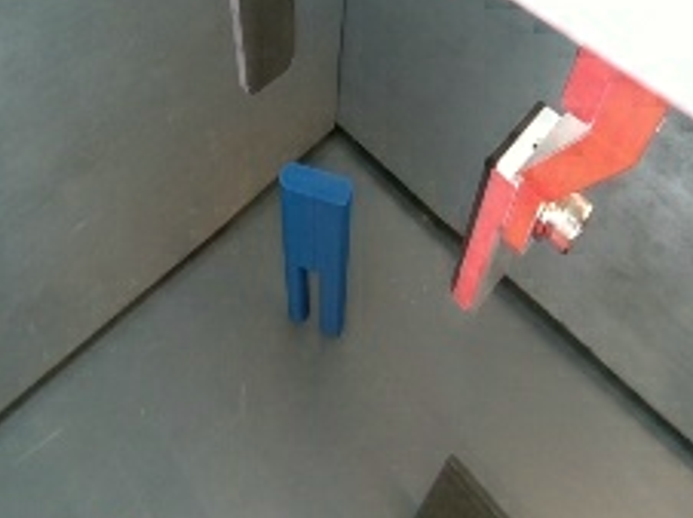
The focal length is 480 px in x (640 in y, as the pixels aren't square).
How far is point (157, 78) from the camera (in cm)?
33.5
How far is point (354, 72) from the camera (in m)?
0.410
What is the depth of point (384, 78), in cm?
39.5
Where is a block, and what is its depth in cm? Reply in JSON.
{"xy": [317, 203], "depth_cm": 25.5}
